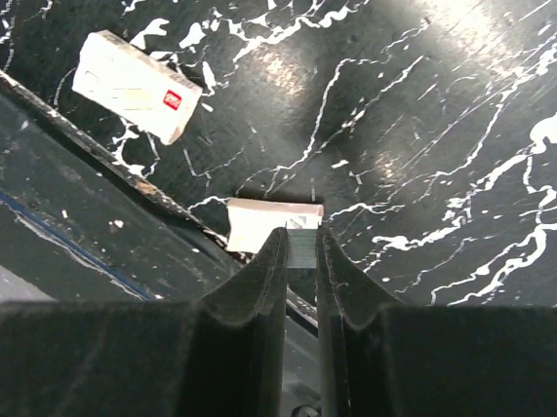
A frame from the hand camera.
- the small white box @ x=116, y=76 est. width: 3 centimeters
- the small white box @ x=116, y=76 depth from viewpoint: 18 centimeters
